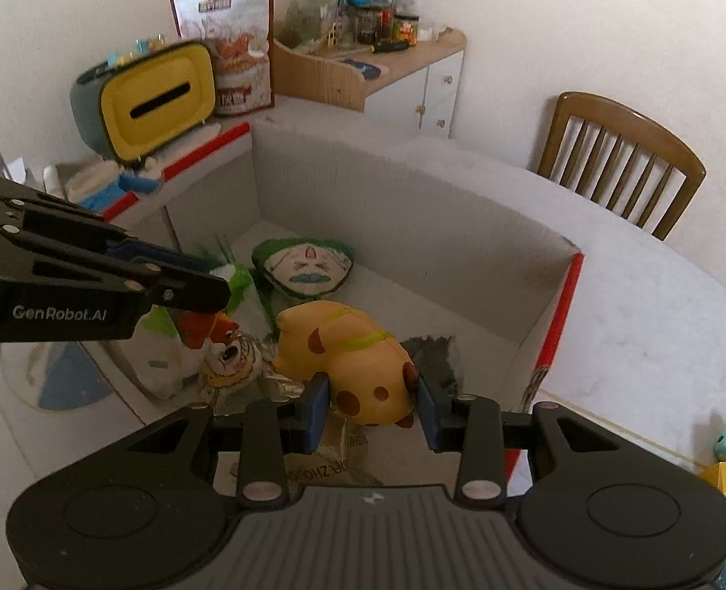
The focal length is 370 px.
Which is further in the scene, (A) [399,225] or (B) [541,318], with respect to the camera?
(A) [399,225]

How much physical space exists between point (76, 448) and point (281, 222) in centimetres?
26.8

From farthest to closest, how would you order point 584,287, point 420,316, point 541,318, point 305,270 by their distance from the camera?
point 584,287 → point 420,316 → point 305,270 → point 541,318

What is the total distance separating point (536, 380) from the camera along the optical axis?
5.93 inches

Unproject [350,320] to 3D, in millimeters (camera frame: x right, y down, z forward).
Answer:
(-5, 10, 146)

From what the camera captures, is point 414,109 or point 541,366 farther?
point 414,109

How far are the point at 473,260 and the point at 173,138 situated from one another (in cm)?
44.3

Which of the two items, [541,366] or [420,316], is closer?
[541,366]

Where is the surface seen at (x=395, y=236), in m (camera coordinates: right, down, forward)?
(0.024, -0.044, 0.277)

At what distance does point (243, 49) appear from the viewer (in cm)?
43.4

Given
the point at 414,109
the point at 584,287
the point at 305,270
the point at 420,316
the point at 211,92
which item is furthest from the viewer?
the point at 414,109

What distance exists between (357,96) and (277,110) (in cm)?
12.8

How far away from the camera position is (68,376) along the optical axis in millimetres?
236

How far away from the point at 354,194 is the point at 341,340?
163 mm

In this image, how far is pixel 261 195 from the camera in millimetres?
330

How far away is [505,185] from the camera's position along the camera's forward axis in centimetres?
42.0

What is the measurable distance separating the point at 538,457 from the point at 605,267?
357 mm

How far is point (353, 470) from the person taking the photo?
0.19m

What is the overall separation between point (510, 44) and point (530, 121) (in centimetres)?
23.7

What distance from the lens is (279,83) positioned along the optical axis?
1.823 feet

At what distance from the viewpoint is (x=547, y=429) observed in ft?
0.24

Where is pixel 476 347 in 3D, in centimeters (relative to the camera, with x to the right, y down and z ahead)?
(8.5, 4.0, 27.0)

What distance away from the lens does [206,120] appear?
0.50 m
